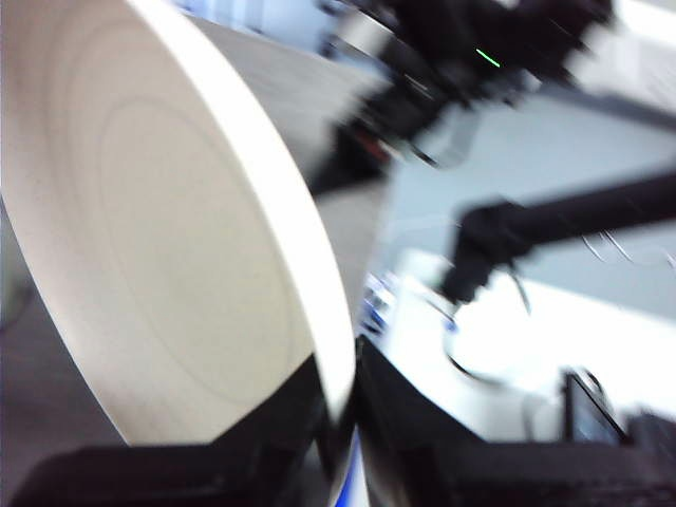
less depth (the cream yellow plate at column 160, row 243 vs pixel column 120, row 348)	the cream yellow plate at column 160, row 243
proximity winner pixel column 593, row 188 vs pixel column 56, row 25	pixel column 56, row 25
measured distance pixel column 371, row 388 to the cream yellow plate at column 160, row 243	3.9 in
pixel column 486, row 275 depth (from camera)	23.7 in
